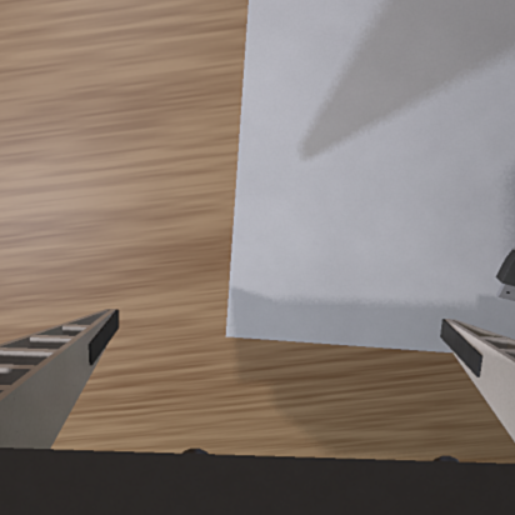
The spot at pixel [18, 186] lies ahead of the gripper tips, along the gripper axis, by 9cm.
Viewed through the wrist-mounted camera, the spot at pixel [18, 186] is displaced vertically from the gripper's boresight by 4cm up.
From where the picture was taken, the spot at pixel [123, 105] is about 23cm away.
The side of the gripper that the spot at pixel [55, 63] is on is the left.
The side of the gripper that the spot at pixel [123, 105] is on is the left.
